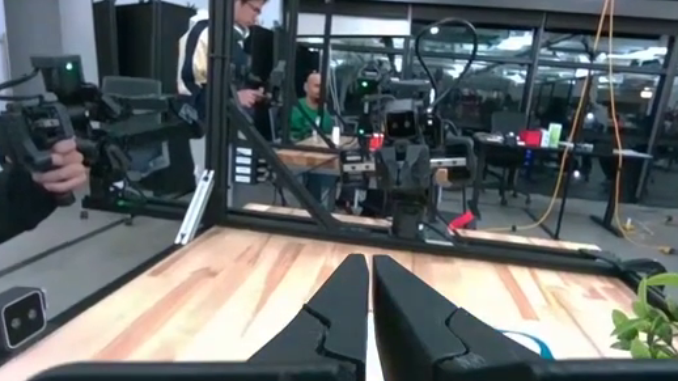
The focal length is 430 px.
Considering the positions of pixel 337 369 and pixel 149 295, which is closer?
pixel 337 369

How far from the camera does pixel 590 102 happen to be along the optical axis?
4.424 meters

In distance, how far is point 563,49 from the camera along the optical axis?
435.4 centimetres

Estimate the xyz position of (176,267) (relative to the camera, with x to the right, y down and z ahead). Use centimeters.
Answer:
(-23.9, 11.4, 62.2)

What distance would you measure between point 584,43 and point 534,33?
501 millimetres

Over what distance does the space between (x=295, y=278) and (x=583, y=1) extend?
15.922 feet

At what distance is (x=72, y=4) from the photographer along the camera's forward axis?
4061mm

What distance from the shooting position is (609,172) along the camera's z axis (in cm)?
470.2

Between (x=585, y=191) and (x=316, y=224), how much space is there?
15.886 ft

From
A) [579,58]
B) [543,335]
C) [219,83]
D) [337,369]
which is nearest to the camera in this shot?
[337,369]

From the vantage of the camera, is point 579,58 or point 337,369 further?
point 579,58

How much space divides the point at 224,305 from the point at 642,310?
43.1cm

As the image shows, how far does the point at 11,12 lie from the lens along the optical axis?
3.892m

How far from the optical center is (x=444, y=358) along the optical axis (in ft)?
0.191

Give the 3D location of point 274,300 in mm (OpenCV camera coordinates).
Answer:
(-85, 144, 553)

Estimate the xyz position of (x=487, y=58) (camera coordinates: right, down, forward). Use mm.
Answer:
(1533, -1363, 4454)

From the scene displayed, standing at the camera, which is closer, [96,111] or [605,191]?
[96,111]

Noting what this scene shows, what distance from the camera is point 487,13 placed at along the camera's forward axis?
172.12 inches

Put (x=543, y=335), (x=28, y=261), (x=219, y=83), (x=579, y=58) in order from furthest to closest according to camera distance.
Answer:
(x=579, y=58) → (x=28, y=261) → (x=219, y=83) → (x=543, y=335)

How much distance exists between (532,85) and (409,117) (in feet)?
14.386

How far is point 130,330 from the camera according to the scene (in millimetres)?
453

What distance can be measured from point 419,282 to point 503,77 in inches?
190.63

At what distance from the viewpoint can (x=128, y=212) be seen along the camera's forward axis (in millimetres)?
865
